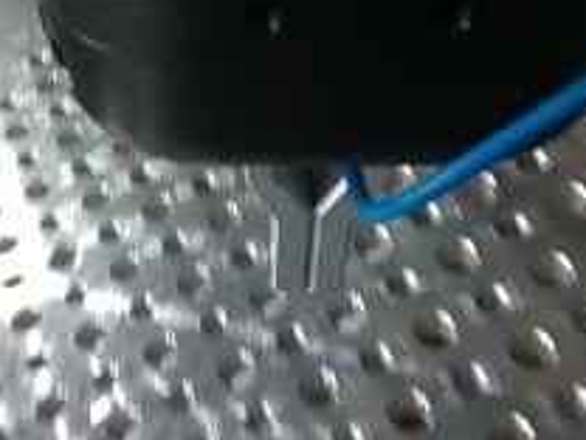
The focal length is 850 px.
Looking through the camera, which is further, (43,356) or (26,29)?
(26,29)

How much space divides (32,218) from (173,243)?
0.046 metres

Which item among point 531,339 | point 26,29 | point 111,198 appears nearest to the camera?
point 531,339

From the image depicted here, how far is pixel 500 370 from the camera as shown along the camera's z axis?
180 millimetres

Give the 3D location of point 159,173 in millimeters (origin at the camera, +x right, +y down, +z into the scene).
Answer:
(-37, -13, 236)

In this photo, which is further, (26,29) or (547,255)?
(26,29)

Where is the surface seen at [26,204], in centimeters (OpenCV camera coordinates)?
(-7.5, -0.4, 23.9)

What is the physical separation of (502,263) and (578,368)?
0.028 meters

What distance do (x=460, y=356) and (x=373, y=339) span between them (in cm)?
1.9

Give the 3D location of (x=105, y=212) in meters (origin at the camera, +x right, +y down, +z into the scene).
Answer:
(-0.051, -0.002, 0.230)

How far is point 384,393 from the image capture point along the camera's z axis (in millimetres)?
182

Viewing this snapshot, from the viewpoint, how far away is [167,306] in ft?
0.683

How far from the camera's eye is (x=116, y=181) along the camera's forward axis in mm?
236

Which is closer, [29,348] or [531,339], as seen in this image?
[531,339]

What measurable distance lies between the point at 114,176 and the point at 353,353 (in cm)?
9.0

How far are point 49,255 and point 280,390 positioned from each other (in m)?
0.078

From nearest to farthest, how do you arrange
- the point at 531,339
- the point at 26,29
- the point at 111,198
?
the point at 531,339 → the point at 111,198 → the point at 26,29

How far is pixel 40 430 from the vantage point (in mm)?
196

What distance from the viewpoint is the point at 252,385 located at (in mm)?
190

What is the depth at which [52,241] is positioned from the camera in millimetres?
229

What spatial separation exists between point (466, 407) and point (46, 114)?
0.155 metres

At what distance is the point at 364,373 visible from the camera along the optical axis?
7.32 inches

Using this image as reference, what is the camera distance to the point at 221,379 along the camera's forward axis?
0.634 feet
